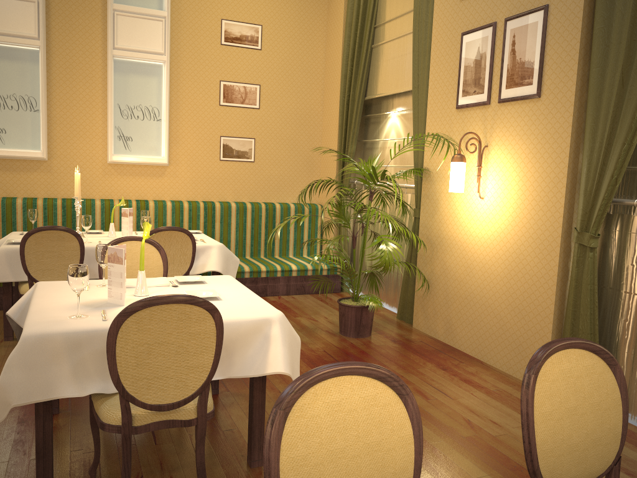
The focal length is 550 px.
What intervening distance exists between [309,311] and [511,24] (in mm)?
3225

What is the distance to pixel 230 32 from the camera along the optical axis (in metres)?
6.55

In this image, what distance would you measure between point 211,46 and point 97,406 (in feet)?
16.9

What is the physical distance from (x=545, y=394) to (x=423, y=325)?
354cm

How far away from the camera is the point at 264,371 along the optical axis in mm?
2444

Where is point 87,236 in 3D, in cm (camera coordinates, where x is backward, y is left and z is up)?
(-502, 210, 2)

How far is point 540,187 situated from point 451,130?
3.73ft

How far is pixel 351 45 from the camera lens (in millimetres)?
6376

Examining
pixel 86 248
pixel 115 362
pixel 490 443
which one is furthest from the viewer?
pixel 86 248

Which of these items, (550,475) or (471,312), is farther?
(471,312)

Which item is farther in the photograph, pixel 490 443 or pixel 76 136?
pixel 76 136

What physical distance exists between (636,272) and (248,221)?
4.40 m

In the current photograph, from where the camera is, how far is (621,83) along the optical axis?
3.26 meters

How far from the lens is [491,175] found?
4.27 m

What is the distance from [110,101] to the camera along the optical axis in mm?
6048

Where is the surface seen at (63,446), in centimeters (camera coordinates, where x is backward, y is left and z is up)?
(-278, 129, -105)

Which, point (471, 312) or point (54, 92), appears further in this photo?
point (54, 92)

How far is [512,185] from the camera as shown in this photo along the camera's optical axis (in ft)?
13.3

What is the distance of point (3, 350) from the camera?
4143mm

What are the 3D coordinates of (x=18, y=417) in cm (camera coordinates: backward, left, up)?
(-307, 167, -99)

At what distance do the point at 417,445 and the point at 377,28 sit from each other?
5.52m

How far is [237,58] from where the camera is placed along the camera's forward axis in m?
6.62

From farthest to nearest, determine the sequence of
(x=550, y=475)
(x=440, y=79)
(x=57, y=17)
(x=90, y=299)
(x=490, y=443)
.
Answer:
1. (x=57, y=17)
2. (x=440, y=79)
3. (x=490, y=443)
4. (x=90, y=299)
5. (x=550, y=475)
